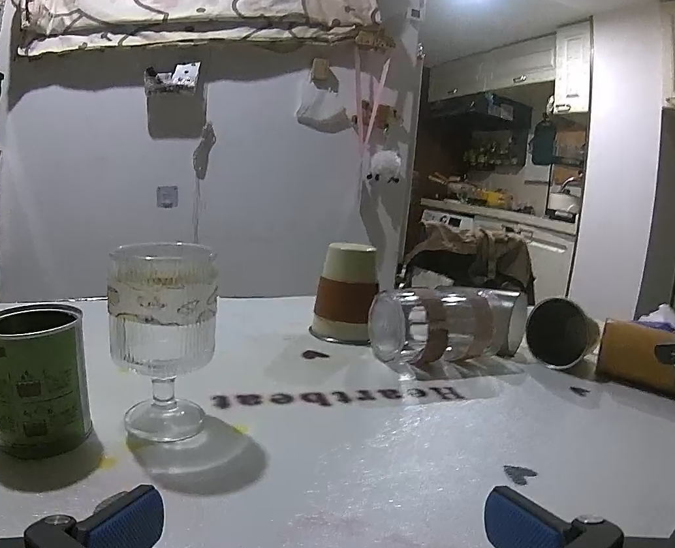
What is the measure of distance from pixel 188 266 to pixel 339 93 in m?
1.105

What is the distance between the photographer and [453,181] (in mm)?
3477

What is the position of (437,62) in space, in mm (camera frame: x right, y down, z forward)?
(721, -1575, 3294)

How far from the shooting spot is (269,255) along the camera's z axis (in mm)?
1297

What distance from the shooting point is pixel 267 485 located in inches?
10.08

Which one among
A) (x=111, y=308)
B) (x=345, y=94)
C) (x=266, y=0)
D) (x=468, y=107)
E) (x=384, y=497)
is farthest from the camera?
(x=468, y=107)

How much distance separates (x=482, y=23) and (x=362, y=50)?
156.8 centimetres

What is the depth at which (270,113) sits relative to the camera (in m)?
1.228

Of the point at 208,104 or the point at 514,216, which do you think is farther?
the point at 514,216

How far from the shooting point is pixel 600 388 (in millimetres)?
467

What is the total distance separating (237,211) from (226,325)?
749 mm

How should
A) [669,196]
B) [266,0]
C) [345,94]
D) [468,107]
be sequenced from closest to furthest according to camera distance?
[266,0], [345,94], [669,196], [468,107]

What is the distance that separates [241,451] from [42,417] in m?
0.130

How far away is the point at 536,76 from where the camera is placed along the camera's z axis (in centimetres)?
237.7

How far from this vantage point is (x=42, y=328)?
0.947ft

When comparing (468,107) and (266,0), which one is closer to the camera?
(266,0)

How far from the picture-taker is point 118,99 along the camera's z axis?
110.0 cm

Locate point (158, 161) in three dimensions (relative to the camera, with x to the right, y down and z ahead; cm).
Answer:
(-44.5, -30.2, 116.8)

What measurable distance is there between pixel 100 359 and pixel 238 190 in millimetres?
874

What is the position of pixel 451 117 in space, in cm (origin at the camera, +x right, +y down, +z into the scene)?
(80.7, -115.1, 333.5)

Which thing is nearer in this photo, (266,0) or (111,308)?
(111,308)

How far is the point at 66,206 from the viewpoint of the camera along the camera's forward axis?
1.111 metres

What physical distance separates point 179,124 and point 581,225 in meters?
1.724
